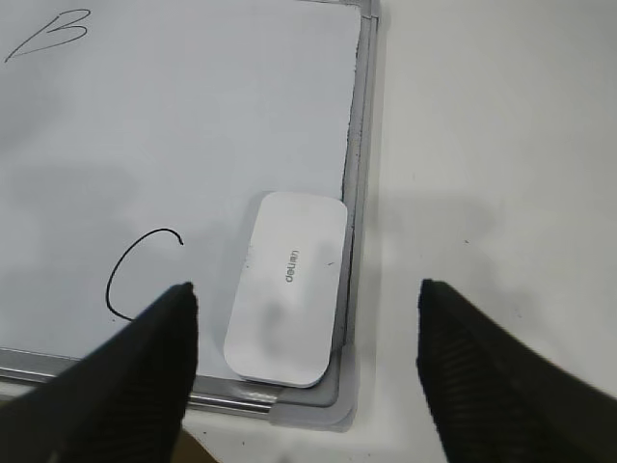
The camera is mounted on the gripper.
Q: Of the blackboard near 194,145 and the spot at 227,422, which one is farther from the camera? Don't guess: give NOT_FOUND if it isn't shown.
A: the blackboard near 194,145
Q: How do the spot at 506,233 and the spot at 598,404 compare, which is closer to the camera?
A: the spot at 598,404
